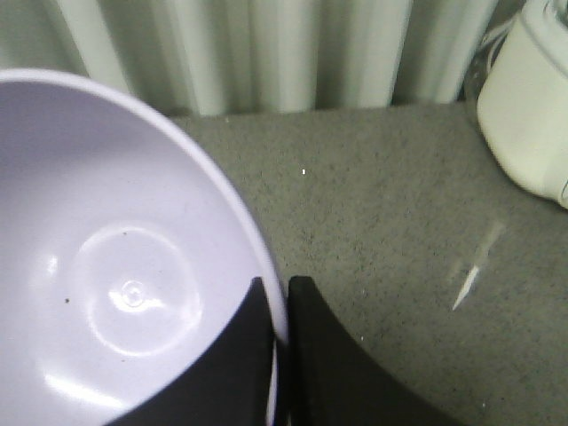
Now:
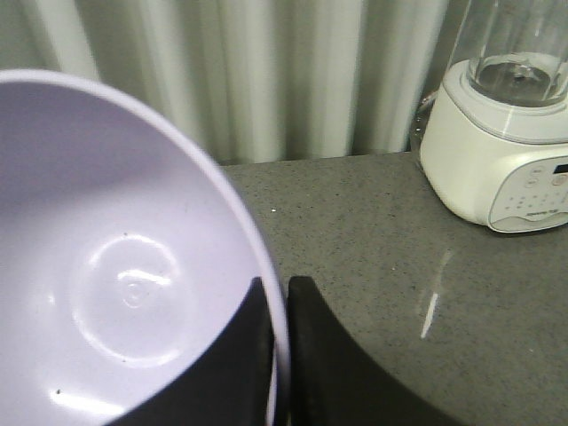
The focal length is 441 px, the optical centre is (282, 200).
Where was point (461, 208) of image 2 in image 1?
[527, 176]
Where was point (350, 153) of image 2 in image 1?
[392, 102]
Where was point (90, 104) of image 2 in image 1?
moved
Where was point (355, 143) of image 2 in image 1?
[398, 88]
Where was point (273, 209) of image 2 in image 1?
[303, 171]
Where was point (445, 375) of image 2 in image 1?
[503, 380]
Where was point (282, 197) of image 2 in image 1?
[313, 156]
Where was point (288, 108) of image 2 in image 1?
[324, 48]
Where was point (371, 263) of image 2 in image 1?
[416, 240]
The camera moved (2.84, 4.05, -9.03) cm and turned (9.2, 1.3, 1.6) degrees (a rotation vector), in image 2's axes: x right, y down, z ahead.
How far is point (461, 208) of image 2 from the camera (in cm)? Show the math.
Match in image 1: (527, 176)
Lens distortion: small
With the camera's turn undone = (527, 176) rotated by (-9.2, -1.3, -1.6) degrees = (515, 240)
Shift in x = 515 − 461 = 54 px
Pixels from centre = 515 − 282 = 233 px
Depth = (focal length × move right − pixels from centre × move ahead) / shift = (441 × 2.84 − 233 × (-9.03)) / 54 = (1252.44 − (-2103.99)) / 54 = 3356.43 / 54 = 62.2 cm
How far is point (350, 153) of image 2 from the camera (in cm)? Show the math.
Match in image 1: (392, 102)
Lens distortion: small
With the camera's turn undone = (392, 102) rotated by (-9.2, -1.3, -1.6) degrees = (377, 172)
Shift in x = 377 − 350 = 27 px
Pixels from centre = 377 − 282 = 95 px
Depth = (focal length × move right − pixels from centre × move ahead) / shift = (441 × 2.84 − 95 × (-9.03)) / 27 = (1252.44 − (-857.85)) / 27 = 2110.29 / 27 = 78.2 cm
